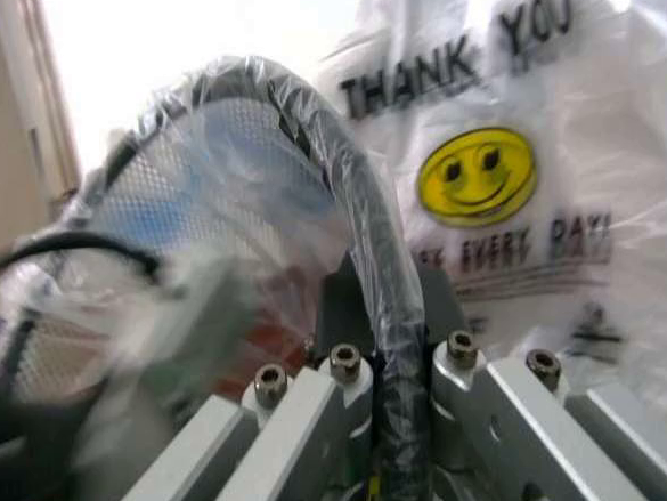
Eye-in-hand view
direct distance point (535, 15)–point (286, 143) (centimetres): 28.3
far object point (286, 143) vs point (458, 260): point (458, 260)
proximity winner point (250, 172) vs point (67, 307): point (250, 172)
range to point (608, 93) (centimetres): 26.9
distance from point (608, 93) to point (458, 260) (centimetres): 15.7
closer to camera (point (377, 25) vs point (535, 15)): point (535, 15)
